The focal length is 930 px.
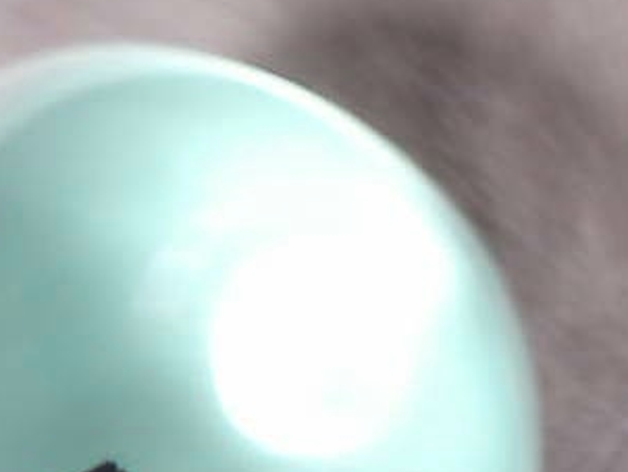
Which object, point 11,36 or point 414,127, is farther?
point 11,36

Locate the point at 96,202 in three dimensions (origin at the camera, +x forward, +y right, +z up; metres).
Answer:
(0.190, -0.041, 0.006)

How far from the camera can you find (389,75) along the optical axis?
18.8 cm

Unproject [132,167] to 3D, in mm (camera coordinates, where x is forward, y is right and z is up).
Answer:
(187, -34, 13)

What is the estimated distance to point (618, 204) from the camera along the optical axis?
0.562 ft

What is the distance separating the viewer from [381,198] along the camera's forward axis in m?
0.19

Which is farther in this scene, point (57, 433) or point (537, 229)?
point (57, 433)

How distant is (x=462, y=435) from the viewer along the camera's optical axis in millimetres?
184

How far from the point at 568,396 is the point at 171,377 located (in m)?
0.08

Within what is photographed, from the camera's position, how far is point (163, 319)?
202 mm

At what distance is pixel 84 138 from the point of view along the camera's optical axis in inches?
7.13

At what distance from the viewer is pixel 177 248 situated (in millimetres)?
197

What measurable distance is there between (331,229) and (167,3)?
0.06 m

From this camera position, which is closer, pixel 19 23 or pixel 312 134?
pixel 312 134

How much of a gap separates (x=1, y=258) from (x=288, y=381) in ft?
0.20

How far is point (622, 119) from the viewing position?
0.555 feet

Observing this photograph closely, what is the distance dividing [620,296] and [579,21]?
5.2 centimetres

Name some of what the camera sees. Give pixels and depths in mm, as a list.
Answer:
- bowl (208, 412): 205 mm
